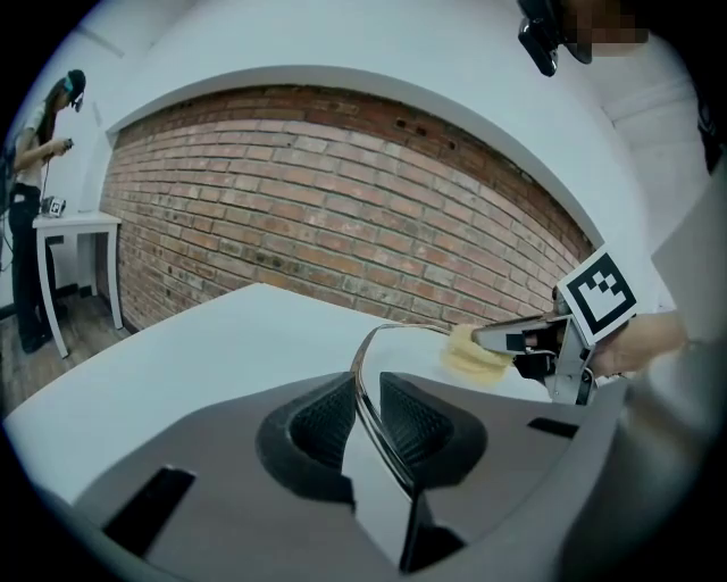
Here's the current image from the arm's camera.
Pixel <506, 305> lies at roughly 0.586 metres from the camera.
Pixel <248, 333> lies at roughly 0.217 metres from the camera.
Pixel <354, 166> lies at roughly 0.473 metres from the camera.
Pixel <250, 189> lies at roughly 0.471 metres from the camera.
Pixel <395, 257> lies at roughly 0.536 metres from the camera.
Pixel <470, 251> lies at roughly 0.539 metres from the camera.
